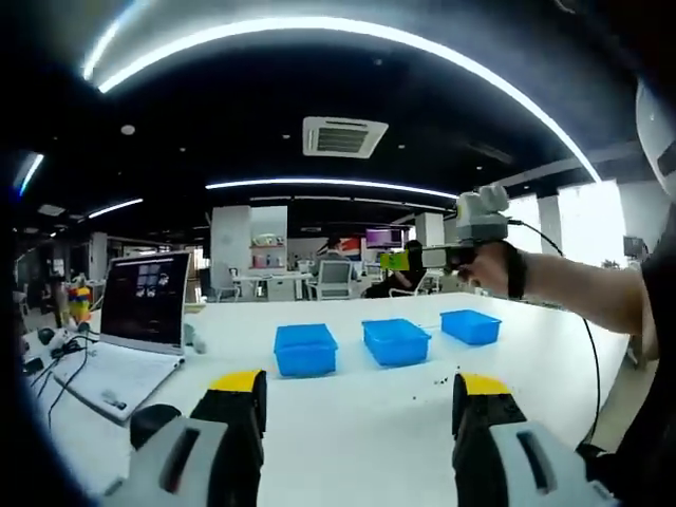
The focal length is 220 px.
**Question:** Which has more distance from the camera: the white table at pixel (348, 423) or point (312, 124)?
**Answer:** Point (312, 124).

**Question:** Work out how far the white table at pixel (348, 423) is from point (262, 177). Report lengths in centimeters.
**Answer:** 404.9 cm.

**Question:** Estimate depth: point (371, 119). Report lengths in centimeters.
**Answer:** 205.1 cm.

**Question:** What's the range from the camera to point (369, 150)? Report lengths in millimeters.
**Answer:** 2598 mm.

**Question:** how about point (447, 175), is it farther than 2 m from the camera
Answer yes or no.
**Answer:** Yes.

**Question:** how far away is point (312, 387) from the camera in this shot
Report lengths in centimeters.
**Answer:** 33.7 cm.

